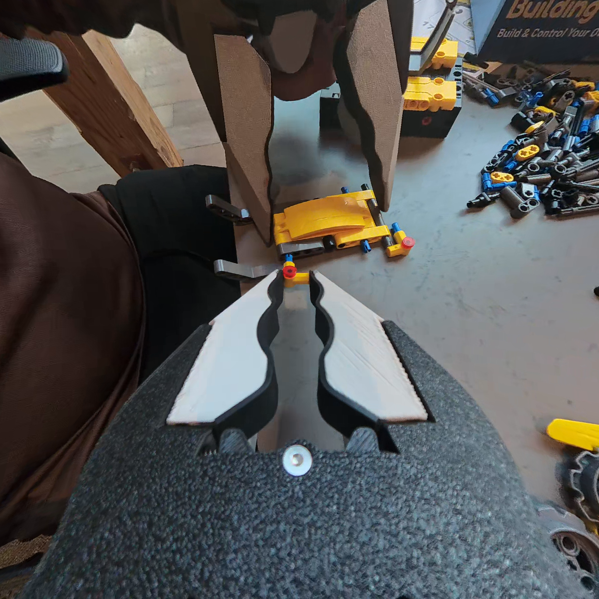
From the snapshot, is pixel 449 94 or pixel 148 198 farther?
pixel 148 198

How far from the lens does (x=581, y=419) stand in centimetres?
13.7

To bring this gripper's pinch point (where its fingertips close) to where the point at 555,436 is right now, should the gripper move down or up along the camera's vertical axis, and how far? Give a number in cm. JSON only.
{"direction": "down", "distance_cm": 8.4}

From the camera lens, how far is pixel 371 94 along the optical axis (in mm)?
133

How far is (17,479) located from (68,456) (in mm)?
30

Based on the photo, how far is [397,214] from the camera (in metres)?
0.186

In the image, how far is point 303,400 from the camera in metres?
0.149

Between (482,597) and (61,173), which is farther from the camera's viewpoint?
(61,173)

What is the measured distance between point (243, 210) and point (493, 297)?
0.588 ft

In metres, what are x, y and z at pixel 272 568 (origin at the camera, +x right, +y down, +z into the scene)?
(-0.004, 0.041, 0.039)

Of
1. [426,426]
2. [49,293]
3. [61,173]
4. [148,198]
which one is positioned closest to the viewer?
[426,426]

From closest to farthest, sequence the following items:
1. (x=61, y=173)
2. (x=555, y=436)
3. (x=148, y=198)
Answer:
(x=555, y=436)
(x=148, y=198)
(x=61, y=173)

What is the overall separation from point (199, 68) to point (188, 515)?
0.536 feet

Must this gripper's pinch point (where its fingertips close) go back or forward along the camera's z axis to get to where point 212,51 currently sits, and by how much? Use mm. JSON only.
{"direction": "back", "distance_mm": 39}

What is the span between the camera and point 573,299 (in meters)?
0.158

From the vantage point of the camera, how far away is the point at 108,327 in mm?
235

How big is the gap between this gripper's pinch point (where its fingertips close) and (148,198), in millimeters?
310

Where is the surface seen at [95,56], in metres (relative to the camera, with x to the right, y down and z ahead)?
(-0.509, -0.605, 0.627)

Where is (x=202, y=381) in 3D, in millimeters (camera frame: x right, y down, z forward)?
(-28, 24, 73)

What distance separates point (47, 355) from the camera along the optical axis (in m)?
0.191

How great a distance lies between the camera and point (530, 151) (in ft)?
0.609

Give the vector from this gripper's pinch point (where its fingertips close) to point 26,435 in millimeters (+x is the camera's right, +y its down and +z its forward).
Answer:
(-201, 114, 33)

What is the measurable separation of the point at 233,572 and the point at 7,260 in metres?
0.251

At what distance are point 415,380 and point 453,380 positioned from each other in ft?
0.039

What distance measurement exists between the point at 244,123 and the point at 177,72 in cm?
172.2

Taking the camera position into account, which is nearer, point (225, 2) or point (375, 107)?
point (225, 2)

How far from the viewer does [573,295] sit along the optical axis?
0.521 feet
